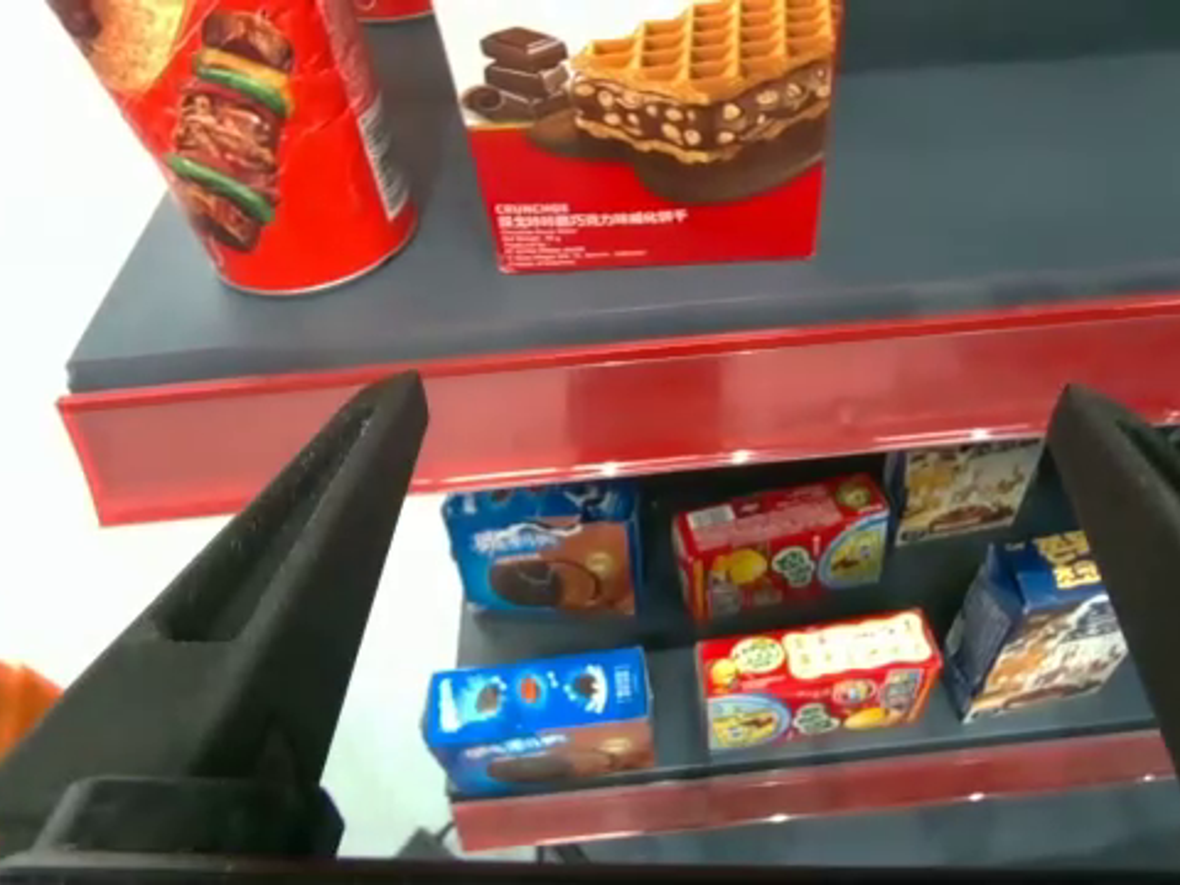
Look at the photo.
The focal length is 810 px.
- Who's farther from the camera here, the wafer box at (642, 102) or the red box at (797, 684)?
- The red box.
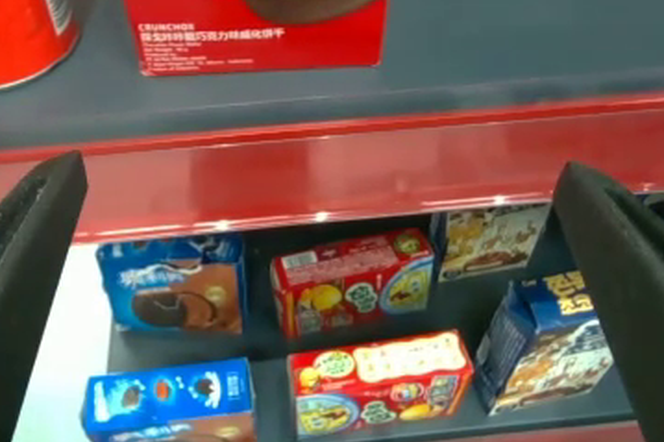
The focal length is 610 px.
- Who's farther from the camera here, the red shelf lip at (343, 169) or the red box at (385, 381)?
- The red box.
